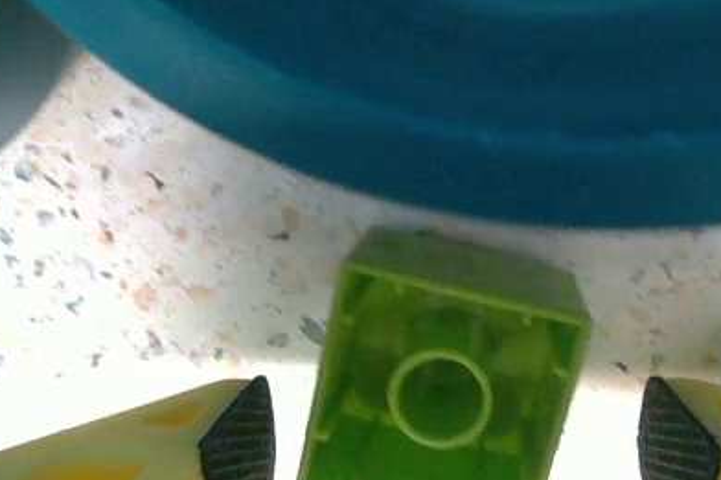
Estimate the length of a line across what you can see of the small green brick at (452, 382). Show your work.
Real span ≈ 3.1 cm
Opposite edges: (324, 350), (565, 411)
Span in the image = √((565 - 324)² + (411 - 350)²) = 249 px
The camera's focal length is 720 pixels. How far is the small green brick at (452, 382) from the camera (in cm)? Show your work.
Distance = focal length · real span / span in the image = 720 · 3.1 / 249 = 9.0 cm
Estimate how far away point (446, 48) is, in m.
0.072
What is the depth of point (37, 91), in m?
0.099
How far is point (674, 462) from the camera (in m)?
0.082
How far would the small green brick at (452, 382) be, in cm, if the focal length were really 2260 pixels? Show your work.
Distance = focal length · real span / span in the image = 2260 · 3.1 / 249 = 28.1 cm
